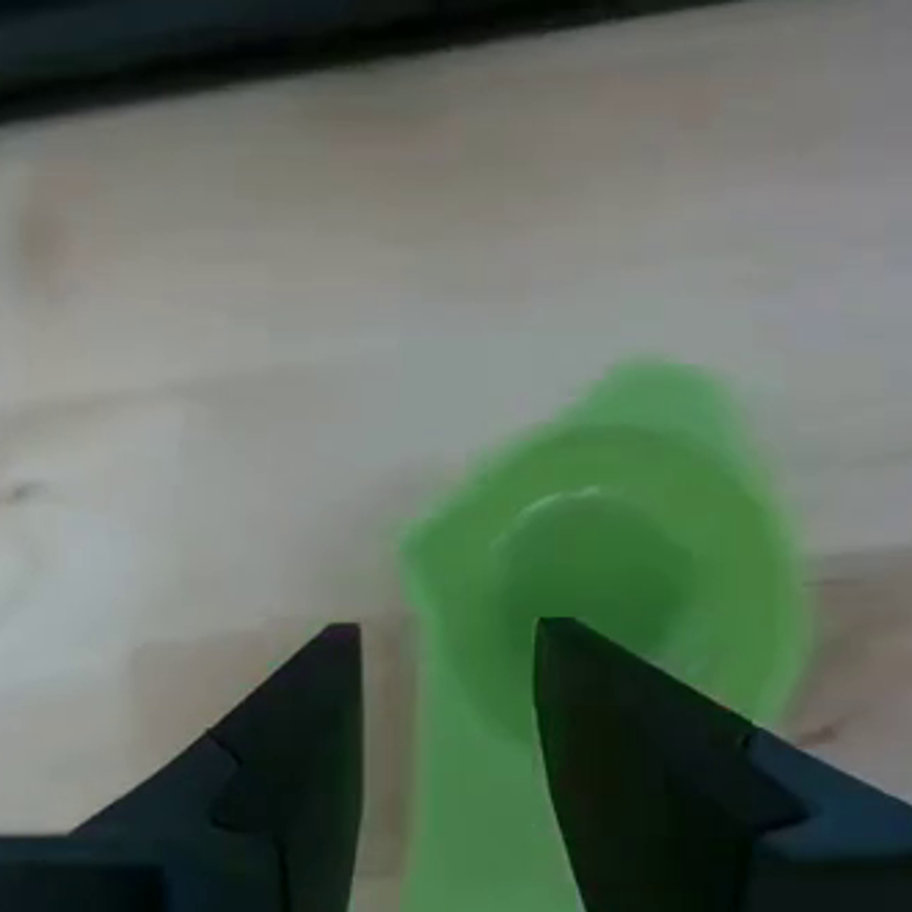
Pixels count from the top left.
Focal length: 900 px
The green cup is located 50 mm from the end effector's fingertips.
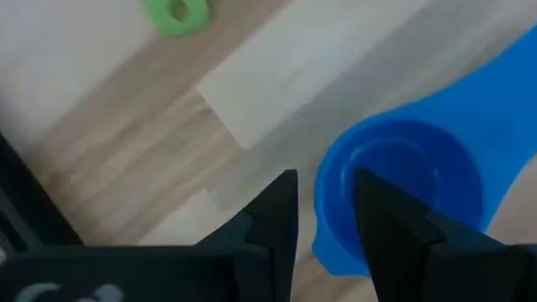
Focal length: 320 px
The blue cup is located 50 mm from the end effector's fingertips.
